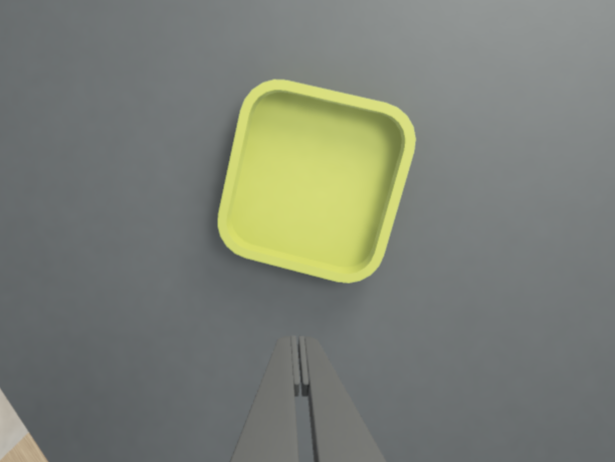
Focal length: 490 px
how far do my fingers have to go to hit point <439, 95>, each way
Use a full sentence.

For the tool tip to get to point <439, 95>, move it 10.4 cm right, 1.1 cm up and 21.9 cm forward.

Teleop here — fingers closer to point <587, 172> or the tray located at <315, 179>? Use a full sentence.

Out of point <587, 172> and the tray, the TCP is closer to the tray.

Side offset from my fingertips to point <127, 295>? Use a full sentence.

The off-center distance of point <127, 295> from the gripper centerline is 11.3 cm left.

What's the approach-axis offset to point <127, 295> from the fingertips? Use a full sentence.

The along-axis distance from the fingertips to point <127, 295> works out to 19.8 cm.

